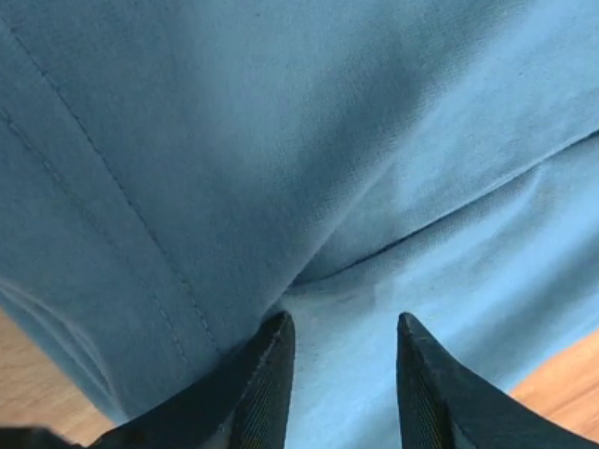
**Calculate the distance from the point at 512,82 to the point at 535,280. (in centimetres) Roughly is fine.**
~8 centimetres

**Can you tell how far the point at 140,411 is from the camera in centimetres? Roughly is fine.**
~12 centimetres

**Based on this photo, what's the distance between the point at 291,307 and the point at 107,177 in centimetres? Roughly is fine.**
~6 centimetres

**how far apart the point at 159,206 and the point at 587,168
(in centimetres) Roughly is fine.**
~13 centimetres

**How far back from the lens is the point at 535,280 in centimetres? Roughly is fine.**
~19 centimetres

**Depth of the point at 512,82 from the viewer in centimetres? Roughly is fine.**
~14 centimetres

